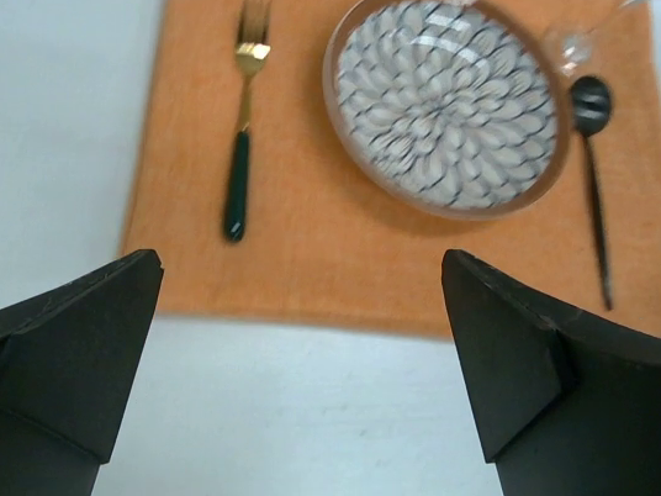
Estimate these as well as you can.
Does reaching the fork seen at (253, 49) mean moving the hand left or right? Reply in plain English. The fork seen at (253, 49)? left.
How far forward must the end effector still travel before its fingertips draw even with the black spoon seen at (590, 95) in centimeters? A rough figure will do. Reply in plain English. That'd be 26 centimeters.
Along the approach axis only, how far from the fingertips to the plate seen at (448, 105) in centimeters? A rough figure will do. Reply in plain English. Still 24 centimeters.
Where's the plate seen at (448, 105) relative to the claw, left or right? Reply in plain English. It's right for the plate seen at (448, 105).
